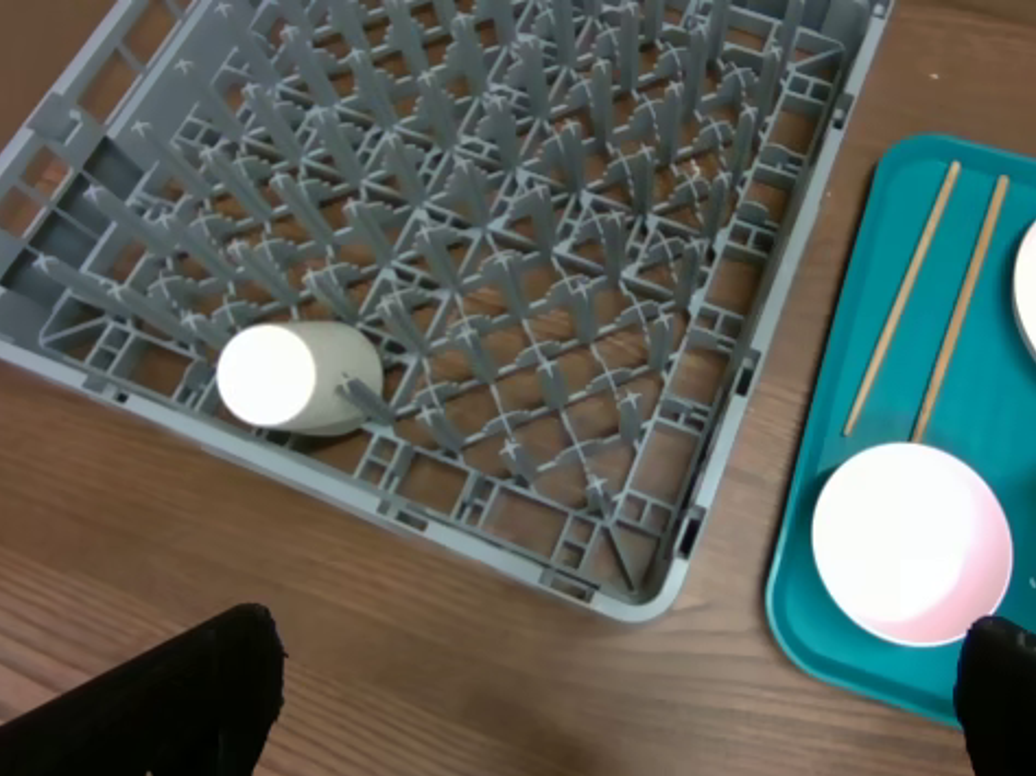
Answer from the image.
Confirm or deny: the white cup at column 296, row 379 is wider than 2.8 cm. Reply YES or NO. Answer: YES
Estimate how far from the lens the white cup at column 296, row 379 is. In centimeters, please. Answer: In this image, the depth of the white cup at column 296, row 379 is roughly 39.1 cm.
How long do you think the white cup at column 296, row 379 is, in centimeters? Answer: The true length of the white cup at column 296, row 379, not its pixel size, is 9.6 cm.
